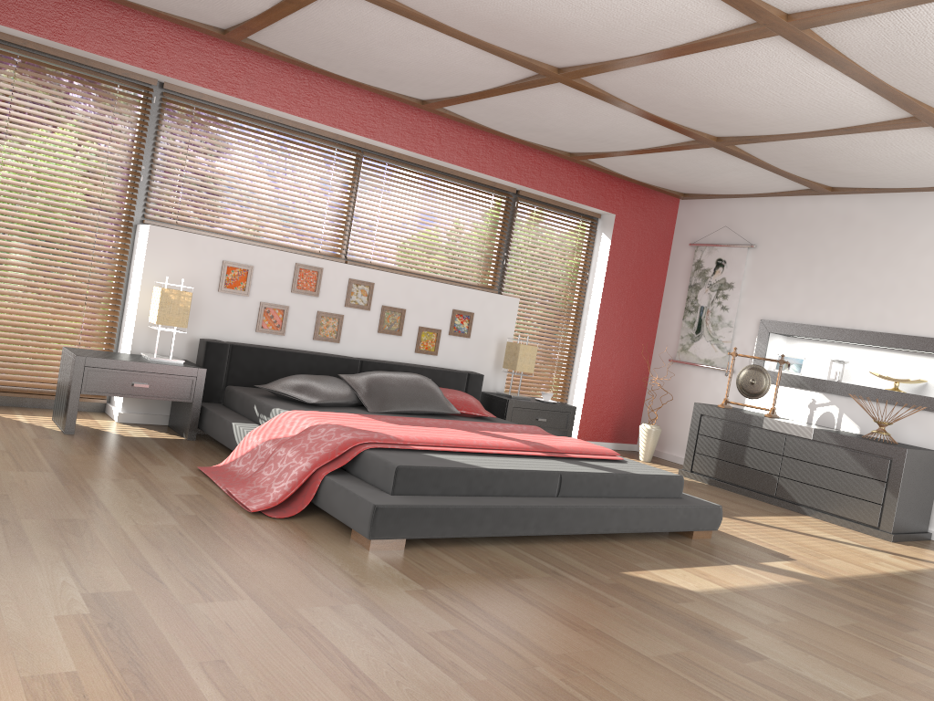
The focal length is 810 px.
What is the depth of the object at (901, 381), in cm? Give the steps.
Endpoints: (869, 373), (927, 382)
Physical size ≈ 42.6 cm
Size in pixels = √((927 - 869)² + (382 - 373)²) = 59 px
Distance = focal length · physical size / size in pixels = 810 · 42.6 / 59 = 584.8 cm
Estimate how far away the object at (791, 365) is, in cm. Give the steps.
Endpoints: (784, 357), (803, 360)
Physical size ≈ 16.4 cm
Size in pixels = √((803 - 784)² + (360 - 357)²) = 19 px
Distance = focal length · physical size / size in pixels = 810 · 16.4 / 19 = 699.2 cm
